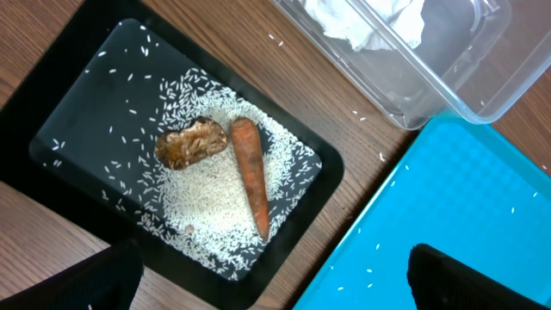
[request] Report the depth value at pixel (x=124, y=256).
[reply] 8.5cm
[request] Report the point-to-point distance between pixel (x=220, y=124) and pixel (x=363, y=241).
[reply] 20.4cm
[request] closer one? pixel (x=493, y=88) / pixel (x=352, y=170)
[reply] pixel (x=493, y=88)
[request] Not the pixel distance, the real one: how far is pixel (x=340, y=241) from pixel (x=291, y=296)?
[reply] 8.4cm
